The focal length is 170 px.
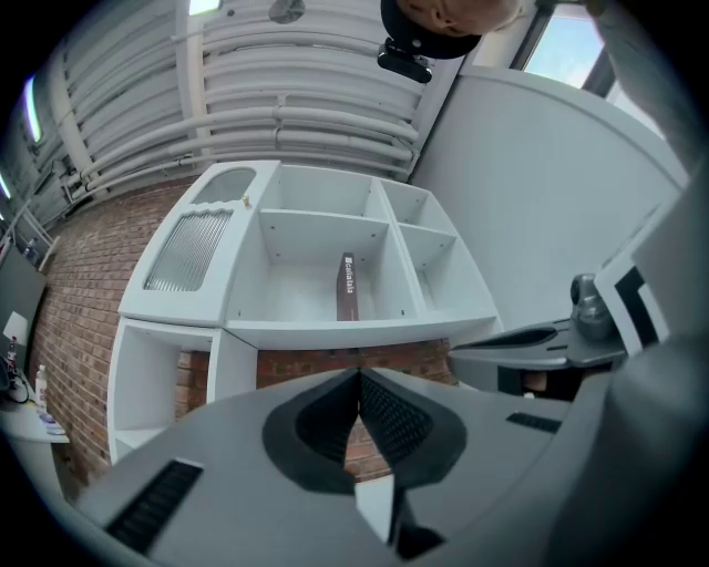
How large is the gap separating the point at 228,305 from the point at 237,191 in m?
0.38

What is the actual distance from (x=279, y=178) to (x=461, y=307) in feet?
2.78

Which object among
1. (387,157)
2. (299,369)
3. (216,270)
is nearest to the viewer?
(216,270)

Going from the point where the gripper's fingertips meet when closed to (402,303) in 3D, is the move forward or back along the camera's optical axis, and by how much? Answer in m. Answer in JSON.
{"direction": "forward", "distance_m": 0.303}

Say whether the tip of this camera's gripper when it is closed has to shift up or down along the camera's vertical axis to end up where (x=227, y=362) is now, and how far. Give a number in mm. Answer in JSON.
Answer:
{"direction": "down", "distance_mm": 93}

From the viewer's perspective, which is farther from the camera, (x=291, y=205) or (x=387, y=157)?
(x=387, y=157)

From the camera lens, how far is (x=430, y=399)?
2.44 inches

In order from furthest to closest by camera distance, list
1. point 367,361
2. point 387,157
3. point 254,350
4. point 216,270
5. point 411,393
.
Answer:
1. point 387,157
2. point 367,361
3. point 254,350
4. point 216,270
5. point 411,393

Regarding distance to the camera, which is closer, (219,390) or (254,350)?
(219,390)

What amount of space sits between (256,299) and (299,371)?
27.6 centimetres

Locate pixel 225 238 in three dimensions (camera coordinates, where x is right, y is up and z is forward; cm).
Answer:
(-29.0, 10.0, 31.2)

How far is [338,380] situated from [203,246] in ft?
1.37

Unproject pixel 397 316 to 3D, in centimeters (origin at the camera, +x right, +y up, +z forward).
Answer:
(11.3, -8.9, 44.0)

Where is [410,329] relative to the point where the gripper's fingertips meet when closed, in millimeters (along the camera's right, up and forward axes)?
(121, -54, 263)

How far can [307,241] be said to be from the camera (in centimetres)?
51.5

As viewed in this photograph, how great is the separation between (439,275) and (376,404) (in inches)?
26.43

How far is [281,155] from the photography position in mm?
954

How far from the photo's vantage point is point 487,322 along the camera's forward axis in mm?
441

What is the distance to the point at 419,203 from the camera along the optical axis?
0.75 metres

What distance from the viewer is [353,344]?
0.49 metres

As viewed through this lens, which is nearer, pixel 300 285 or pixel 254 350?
pixel 254 350

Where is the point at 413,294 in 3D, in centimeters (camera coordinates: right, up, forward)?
(13.6, -2.5, 37.7)

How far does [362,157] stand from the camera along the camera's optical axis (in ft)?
3.50

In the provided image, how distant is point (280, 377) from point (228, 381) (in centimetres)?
26.9

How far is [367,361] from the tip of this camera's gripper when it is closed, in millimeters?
508

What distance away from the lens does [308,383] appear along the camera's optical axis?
0.08m

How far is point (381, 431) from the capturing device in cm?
7.8
